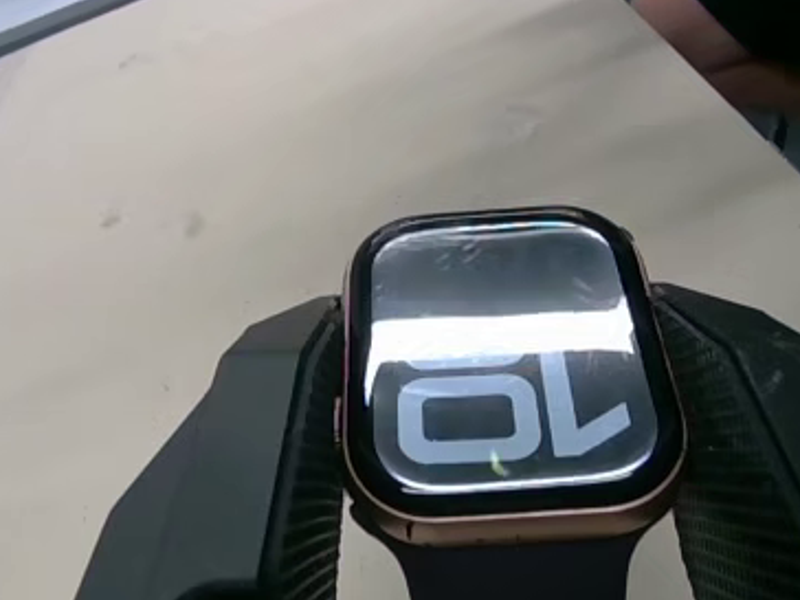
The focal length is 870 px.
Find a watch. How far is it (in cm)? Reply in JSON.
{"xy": [513, 438], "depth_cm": 8.4}
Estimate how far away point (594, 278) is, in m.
0.100
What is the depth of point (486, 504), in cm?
8.1
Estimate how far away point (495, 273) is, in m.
0.101
